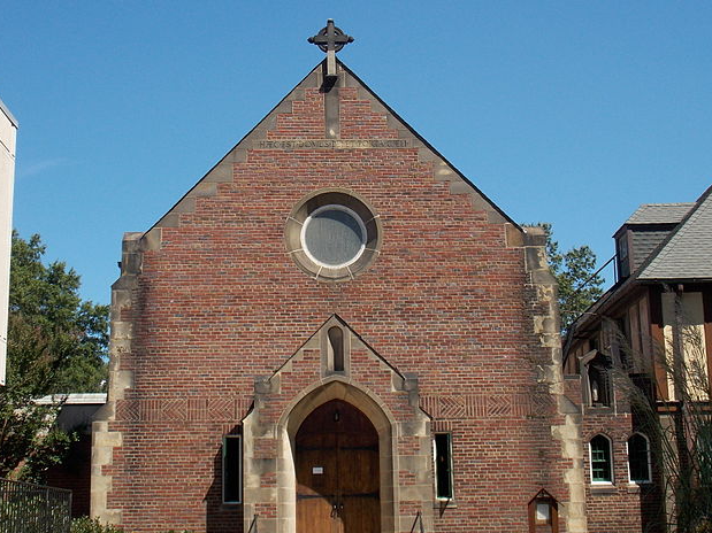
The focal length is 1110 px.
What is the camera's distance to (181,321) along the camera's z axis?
851 inches

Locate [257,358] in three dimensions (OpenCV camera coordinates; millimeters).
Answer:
(-1917, 1794, 21475)

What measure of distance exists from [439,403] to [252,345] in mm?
3801

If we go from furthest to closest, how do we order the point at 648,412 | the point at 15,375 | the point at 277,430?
the point at 15,375
the point at 277,430
the point at 648,412

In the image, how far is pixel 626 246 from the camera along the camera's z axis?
28.4m

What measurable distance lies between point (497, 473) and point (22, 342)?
1056 cm

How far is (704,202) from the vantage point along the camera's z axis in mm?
25071

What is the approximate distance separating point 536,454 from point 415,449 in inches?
108

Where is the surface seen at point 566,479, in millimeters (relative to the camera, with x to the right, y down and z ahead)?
(3983, 4038, 21097)

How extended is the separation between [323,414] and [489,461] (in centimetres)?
328

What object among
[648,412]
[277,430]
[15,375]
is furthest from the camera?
[15,375]

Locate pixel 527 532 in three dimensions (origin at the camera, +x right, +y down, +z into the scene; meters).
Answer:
(3.22, 5.01, 20.95)

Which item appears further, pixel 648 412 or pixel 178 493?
pixel 178 493

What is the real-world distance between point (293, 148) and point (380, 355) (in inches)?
194

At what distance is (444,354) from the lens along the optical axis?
71.0 feet

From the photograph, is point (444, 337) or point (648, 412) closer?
point (648, 412)

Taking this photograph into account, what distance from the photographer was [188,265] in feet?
71.9

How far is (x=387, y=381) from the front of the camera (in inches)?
786

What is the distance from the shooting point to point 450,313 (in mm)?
21809

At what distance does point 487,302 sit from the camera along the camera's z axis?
2187 centimetres

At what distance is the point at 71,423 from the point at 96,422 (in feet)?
11.9

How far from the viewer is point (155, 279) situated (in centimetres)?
2180

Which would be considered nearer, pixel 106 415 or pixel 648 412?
pixel 648 412
